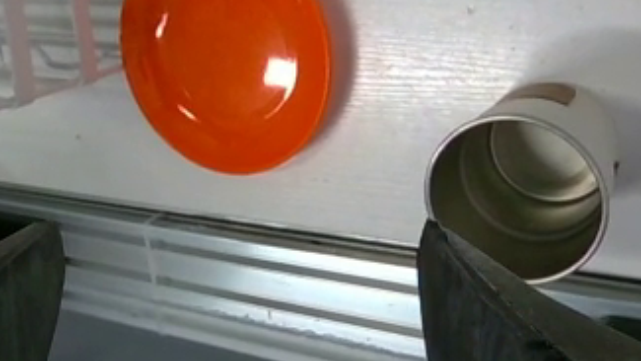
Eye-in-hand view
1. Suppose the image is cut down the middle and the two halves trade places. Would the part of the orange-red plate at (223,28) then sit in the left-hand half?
no
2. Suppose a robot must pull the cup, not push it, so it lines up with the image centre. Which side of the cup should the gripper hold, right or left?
left
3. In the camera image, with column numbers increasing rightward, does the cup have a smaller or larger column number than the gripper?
larger
